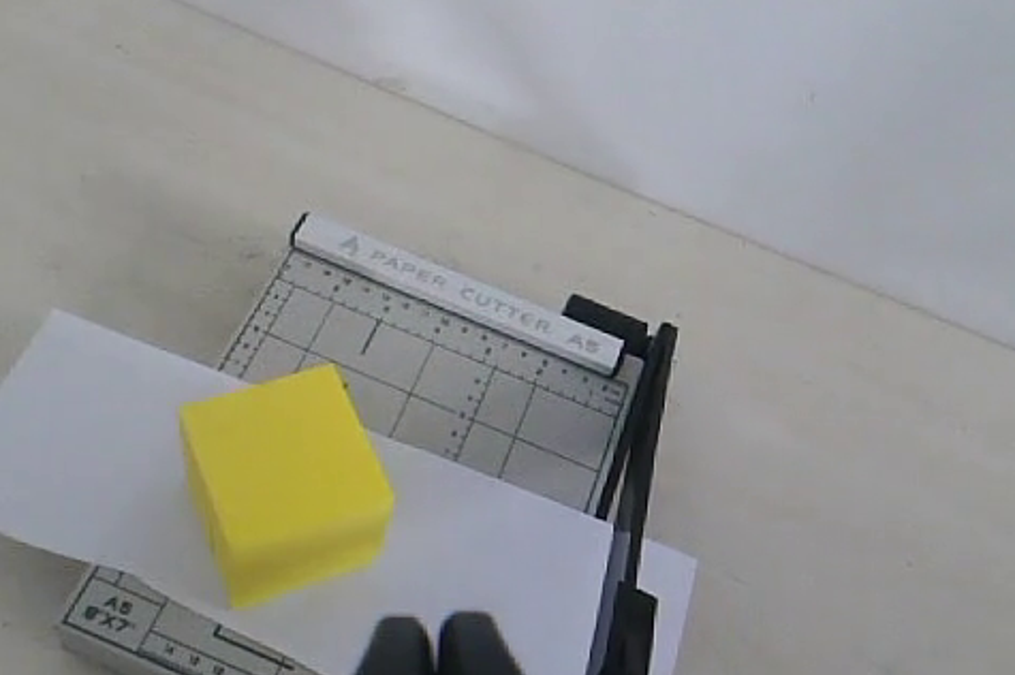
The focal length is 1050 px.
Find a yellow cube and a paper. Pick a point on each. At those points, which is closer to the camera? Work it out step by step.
Yellow cube: at (291, 490), depth: about 37.3 cm
Paper: at (67, 464), depth: about 42.9 cm
Depths: 37.3 < 42.9
Closer: yellow cube
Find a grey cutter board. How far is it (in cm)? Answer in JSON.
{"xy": [447, 383], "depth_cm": 47.9}
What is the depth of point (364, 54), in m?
0.609
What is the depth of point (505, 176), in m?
0.601
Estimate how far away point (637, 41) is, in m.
0.532
